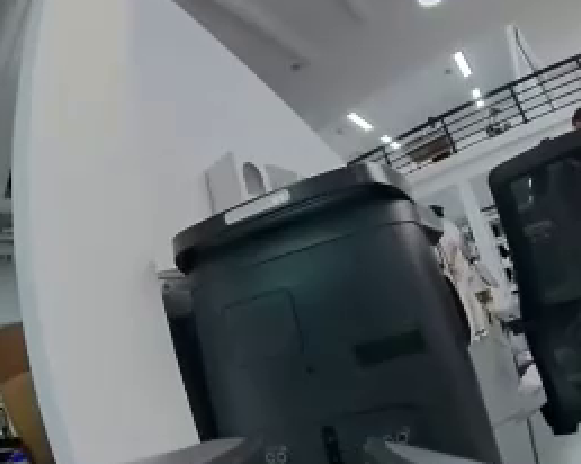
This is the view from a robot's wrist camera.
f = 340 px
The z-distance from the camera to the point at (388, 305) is 56.0 centimetres.
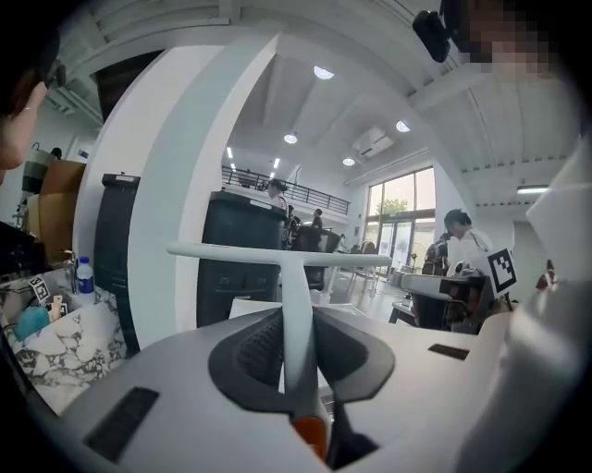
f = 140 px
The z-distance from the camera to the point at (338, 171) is 685.5 centimetres.
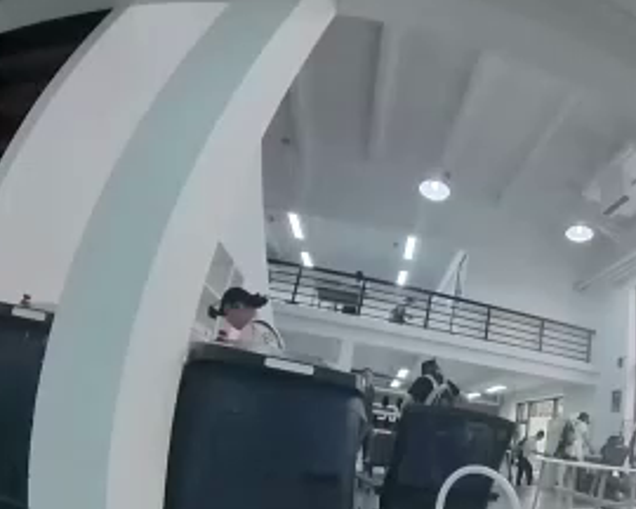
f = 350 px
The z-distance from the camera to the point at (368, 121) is 641.5 centimetres.
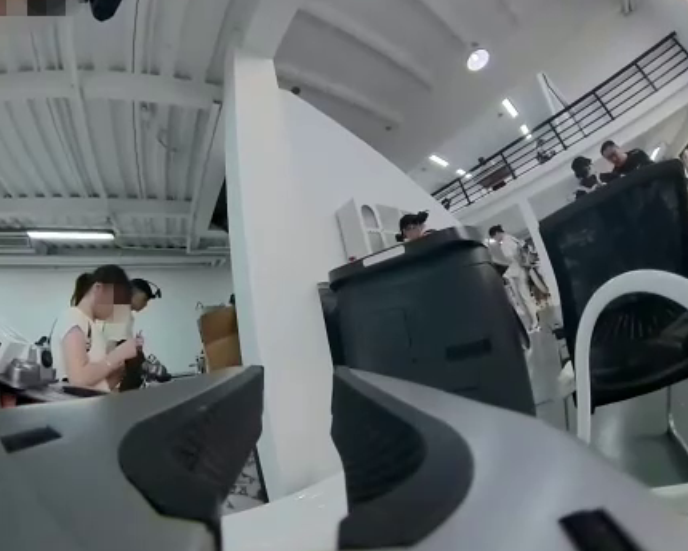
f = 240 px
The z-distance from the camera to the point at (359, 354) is 79.7 centimetres.
